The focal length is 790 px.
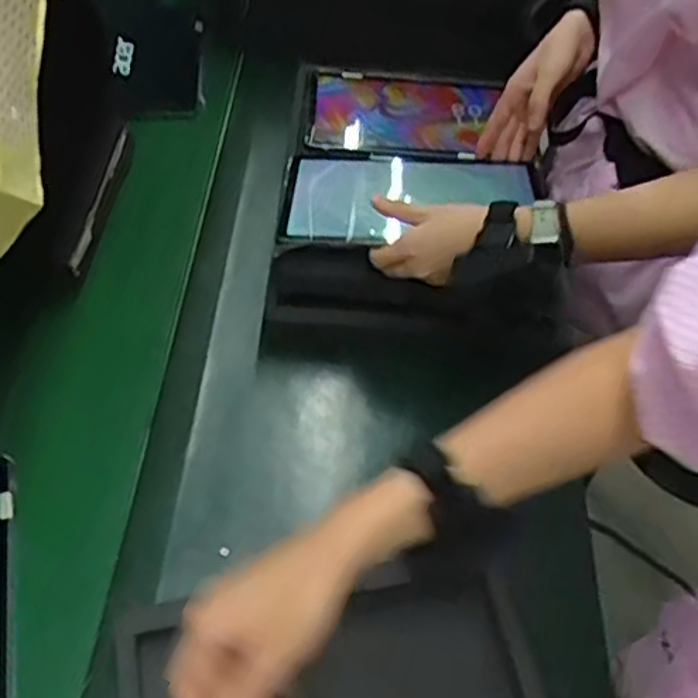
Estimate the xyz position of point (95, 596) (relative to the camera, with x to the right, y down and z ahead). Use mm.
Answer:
(-197, 193, 608)

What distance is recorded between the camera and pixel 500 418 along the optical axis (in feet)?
1.405

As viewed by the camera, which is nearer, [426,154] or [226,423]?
[226,423]

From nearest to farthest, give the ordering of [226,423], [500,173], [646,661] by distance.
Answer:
[646,661]
[226,423]
[500,173]

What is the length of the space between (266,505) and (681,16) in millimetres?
498

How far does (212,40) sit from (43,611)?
78.7cm

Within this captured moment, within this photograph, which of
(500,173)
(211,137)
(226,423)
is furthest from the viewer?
(211,137)

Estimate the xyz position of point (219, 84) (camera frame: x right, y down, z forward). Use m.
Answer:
(-0.176, -0.360, 1.081)

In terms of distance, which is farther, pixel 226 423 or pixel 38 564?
pixel 226 423

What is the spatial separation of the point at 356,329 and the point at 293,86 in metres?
0.444

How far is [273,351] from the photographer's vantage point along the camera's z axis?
0.767 meters

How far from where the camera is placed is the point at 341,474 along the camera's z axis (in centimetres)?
69.0

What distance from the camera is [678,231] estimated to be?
2.041 ft

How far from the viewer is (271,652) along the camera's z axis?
0.417 metres

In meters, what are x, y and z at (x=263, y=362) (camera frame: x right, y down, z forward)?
(-0.083, 0.013, 0.767)

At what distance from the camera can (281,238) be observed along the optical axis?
735mm

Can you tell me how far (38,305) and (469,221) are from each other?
48.7 cm

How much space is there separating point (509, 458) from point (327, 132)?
596mm

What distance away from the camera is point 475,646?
574mm

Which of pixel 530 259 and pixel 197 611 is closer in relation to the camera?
pixel 197 611

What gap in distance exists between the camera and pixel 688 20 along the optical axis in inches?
23.20

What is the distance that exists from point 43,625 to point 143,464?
152mm

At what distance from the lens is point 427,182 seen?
0.829 m
